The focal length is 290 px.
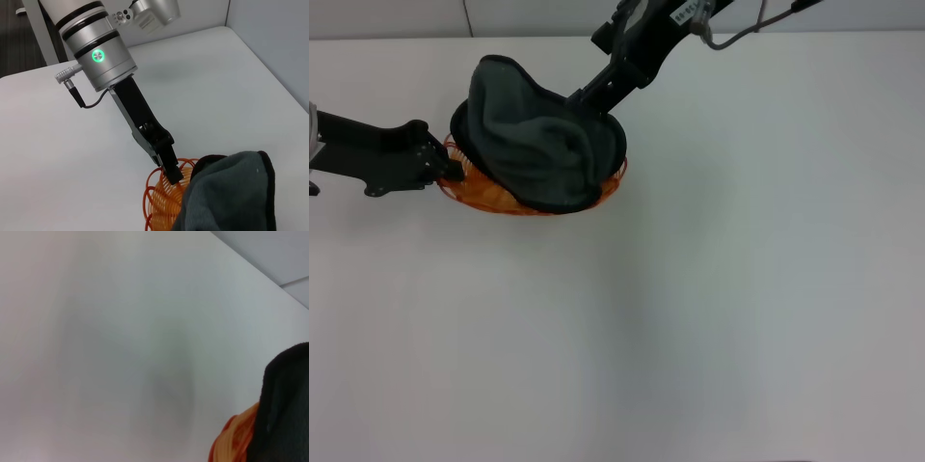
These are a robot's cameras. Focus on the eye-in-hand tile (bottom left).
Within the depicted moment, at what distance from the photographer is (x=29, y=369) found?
254mm

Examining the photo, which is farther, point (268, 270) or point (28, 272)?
point (268, 270)

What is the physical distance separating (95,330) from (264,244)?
29.8 centimetres

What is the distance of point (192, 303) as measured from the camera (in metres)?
0.377

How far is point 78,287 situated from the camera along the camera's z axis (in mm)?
288

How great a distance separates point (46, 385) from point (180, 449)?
16.3 cm

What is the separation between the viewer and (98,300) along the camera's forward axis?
29.7cm

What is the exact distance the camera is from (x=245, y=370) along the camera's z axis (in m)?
0.426

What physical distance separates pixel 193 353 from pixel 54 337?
0.559 feet

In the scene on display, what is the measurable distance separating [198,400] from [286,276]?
0.296 meters

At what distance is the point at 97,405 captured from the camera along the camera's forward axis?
278mm

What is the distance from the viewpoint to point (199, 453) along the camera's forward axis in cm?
34.7

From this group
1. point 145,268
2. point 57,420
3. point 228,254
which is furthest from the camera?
point 228,254

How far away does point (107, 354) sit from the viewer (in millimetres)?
293

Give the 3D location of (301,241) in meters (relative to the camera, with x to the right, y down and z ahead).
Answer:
(0.213, -0.157, 0.430)

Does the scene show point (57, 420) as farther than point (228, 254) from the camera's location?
No

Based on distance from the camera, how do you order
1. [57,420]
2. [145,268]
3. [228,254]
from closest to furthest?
[57,420], [145,268], [228,254]

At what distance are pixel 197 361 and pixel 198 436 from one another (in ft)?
0.295

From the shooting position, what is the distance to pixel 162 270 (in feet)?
1.168

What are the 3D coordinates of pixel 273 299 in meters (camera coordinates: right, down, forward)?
(0.201, -0.085, 0.503)

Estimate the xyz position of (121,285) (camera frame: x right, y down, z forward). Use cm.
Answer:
(-3.4, -7.0, 31.7)

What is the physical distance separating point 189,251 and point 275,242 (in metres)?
0.142

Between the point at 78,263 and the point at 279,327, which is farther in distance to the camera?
the point at 279,327
